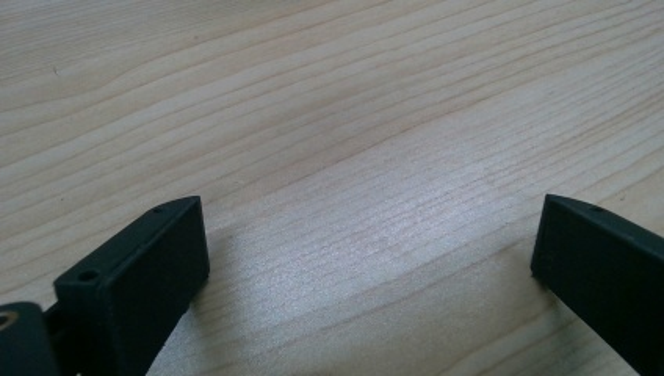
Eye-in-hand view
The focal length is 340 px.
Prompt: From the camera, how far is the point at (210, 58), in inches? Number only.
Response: 6.3

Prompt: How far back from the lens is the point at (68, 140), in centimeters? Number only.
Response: 14.2

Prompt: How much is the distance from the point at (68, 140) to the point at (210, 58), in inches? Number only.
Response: 2.7

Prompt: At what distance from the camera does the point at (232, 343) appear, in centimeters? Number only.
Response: 10.6

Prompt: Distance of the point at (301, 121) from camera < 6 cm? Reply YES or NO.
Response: NO.

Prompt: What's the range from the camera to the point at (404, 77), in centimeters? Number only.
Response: 15.1

